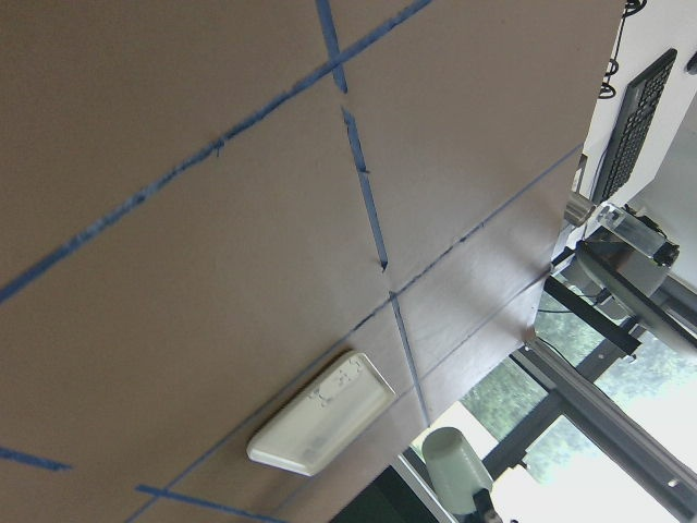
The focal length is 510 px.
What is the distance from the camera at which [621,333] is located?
45.87 inches

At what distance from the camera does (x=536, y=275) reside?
1131mm

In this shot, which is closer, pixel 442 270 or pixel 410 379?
pixel 442 270

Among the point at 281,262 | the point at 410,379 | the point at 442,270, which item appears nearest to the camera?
the point at 281,262

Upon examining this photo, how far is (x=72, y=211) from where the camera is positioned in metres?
0.331

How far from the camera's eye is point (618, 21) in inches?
24.70

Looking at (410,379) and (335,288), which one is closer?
(335,288)

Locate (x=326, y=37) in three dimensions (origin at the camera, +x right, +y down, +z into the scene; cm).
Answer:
(-1.7, -16.6, 37.0)

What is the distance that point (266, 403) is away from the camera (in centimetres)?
68.4

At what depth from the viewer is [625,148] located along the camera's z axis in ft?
3.963

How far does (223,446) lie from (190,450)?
6.2 cm

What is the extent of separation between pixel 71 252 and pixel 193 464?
1.363 feet

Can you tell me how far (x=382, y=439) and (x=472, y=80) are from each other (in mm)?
901

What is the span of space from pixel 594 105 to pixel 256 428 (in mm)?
674

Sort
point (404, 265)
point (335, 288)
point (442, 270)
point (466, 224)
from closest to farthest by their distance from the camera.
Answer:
point (335, 288) < point (404, 265) < point (466, 224) < point (442, 270)

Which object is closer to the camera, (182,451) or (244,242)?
(244,242)

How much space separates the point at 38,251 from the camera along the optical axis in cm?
33.4

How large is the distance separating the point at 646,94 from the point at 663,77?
0.055 metres

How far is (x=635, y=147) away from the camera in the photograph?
4.108 ft

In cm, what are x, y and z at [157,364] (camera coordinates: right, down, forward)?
(-18.4, 9.6, 48.6)

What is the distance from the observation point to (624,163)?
4.198ft

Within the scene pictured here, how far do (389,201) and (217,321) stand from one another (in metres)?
0.224

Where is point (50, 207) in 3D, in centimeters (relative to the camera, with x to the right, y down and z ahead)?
(-18.9, -3.6, 32.0)
